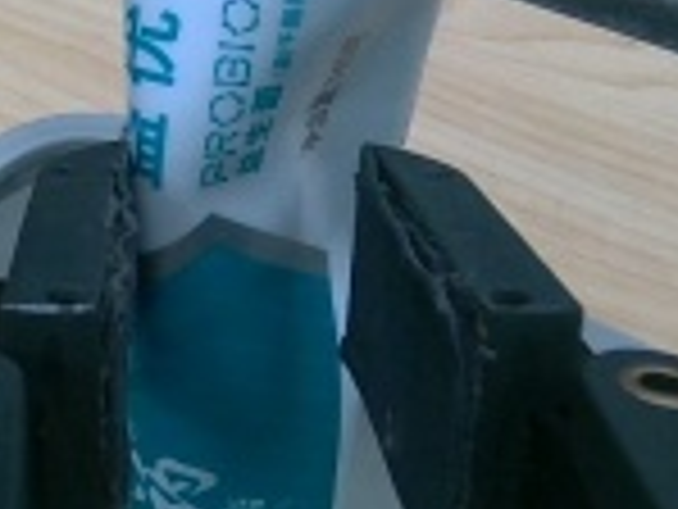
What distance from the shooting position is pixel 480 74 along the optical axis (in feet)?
1.074

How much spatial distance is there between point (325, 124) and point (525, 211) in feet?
0.688

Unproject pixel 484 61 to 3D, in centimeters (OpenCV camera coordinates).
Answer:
(4.6, -6.4, 33.1)

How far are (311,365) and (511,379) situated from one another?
0.092ft

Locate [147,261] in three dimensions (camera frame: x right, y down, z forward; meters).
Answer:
(-0.018, 0.001, 0.092)

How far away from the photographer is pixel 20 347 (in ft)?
0.234

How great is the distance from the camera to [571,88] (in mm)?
328

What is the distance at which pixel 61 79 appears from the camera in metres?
0.305

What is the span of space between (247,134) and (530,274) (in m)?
0.026

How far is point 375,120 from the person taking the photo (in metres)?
0.095

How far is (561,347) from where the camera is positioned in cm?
7.7

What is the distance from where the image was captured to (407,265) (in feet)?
0.283

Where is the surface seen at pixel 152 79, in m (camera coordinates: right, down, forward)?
(-0.016, -0.015, 0.084)

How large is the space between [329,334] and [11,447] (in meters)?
0.044

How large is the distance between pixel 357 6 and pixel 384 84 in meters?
0.011

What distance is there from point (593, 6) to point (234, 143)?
4.307 ft

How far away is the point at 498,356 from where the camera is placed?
76 millimetres

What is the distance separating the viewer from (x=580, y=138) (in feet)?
1.031
